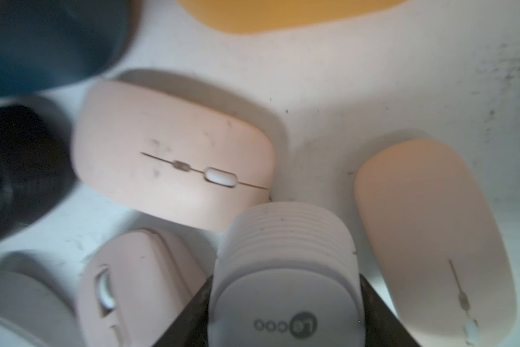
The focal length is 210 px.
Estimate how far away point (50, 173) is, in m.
0.107
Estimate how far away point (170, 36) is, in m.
0.113
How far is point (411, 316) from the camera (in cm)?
9.8
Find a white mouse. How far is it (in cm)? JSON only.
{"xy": [430, 224], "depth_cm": 9.5}
